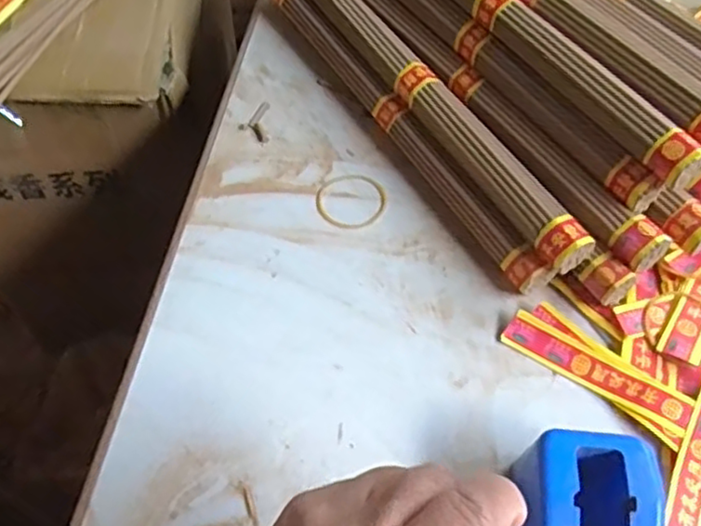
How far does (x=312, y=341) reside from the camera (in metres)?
0.38

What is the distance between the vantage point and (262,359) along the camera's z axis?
1.208 feet

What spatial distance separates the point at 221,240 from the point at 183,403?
10.7 cm

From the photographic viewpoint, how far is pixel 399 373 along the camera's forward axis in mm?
364

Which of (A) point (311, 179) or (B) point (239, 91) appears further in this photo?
(B) point (239, 91)

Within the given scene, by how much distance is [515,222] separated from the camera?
0.39 meters

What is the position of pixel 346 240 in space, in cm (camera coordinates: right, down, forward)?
(-0.3, -1.4, 41.4)

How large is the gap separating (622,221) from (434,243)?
0.11m

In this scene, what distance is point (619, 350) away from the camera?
36.8cm

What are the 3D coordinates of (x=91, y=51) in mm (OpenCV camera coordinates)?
(-217, -177, 552)

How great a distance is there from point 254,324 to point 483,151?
6.88 inches

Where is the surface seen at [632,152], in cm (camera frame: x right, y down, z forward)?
(15.8, -6.2, 36.8)

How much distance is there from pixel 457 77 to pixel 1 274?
532 mm

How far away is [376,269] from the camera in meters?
0.40

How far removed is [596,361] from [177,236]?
259 millimetres

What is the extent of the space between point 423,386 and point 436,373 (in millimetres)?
11

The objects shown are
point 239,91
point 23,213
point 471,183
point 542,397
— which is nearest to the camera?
point 542,397

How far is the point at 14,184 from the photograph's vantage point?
0.60 m

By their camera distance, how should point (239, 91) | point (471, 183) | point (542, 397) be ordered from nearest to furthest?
point (542, 397) → point (471, 183) → point (239, 91)

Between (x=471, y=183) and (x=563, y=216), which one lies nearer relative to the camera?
(x=563, y=216)

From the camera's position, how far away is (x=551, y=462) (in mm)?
287

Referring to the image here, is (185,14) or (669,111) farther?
(185,14)

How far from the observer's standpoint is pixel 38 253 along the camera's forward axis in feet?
2.19
